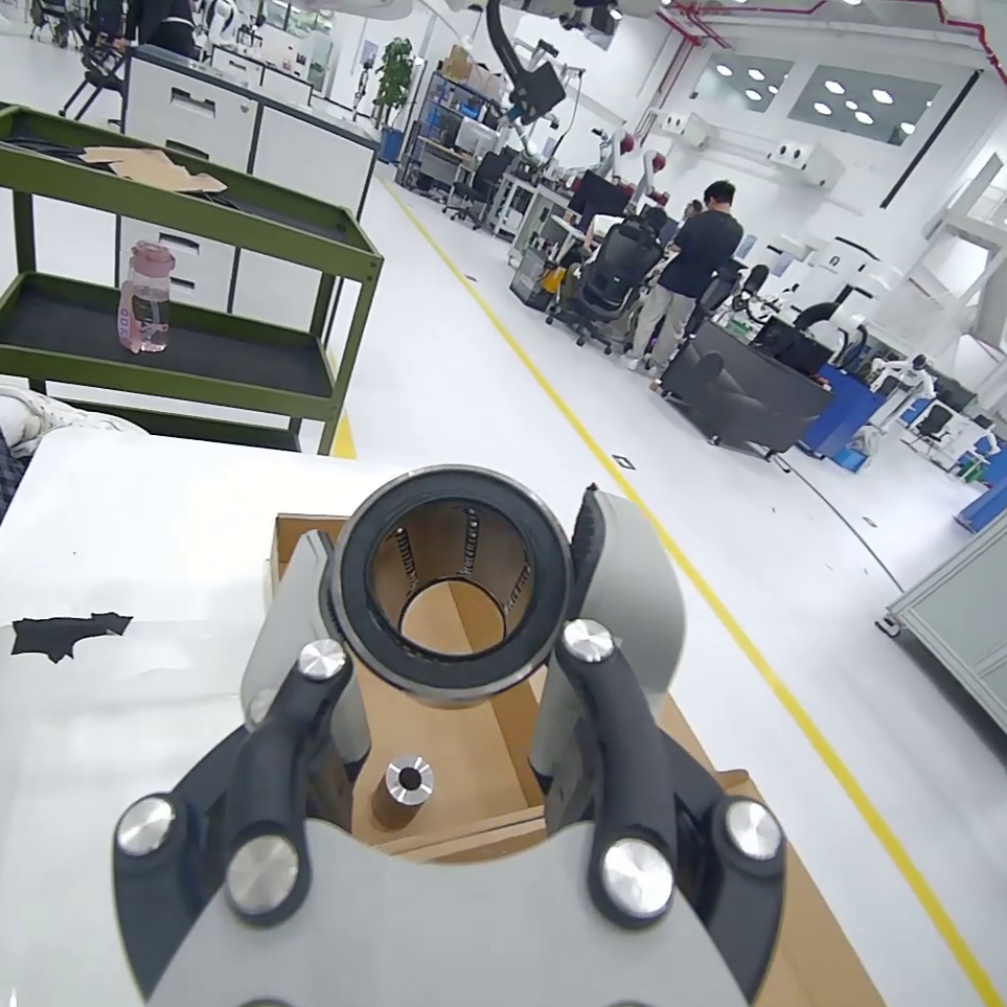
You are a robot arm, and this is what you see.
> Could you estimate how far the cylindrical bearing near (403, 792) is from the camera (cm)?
Around 36.5 cm.
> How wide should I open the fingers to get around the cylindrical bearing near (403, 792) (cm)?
Around 3.7 cm.
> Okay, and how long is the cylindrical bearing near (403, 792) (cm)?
Around 6.2 cm.
